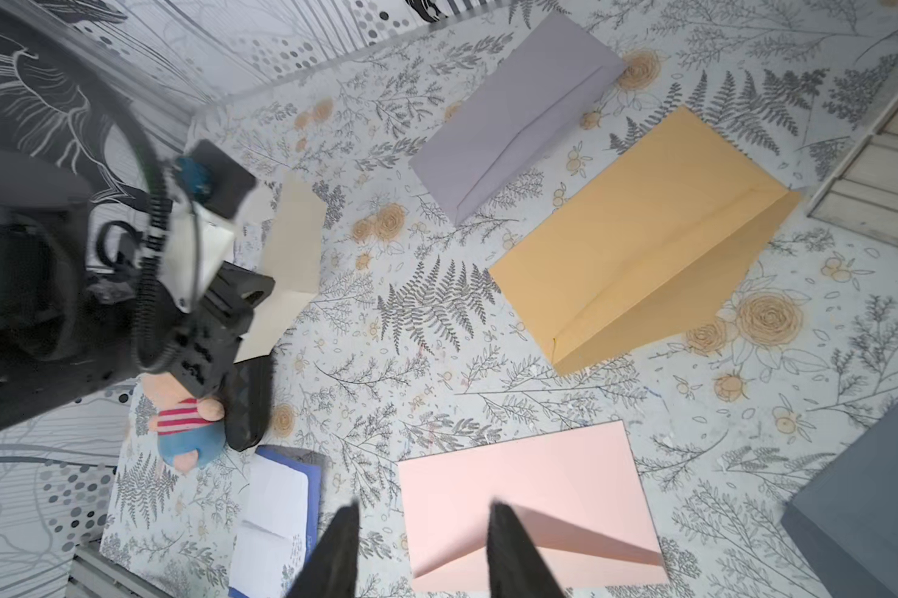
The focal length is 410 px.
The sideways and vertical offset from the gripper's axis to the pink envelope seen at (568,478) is 12.2 cm to the right and 19.8 cm down.
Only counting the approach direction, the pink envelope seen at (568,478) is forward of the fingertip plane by 18.4 cm.
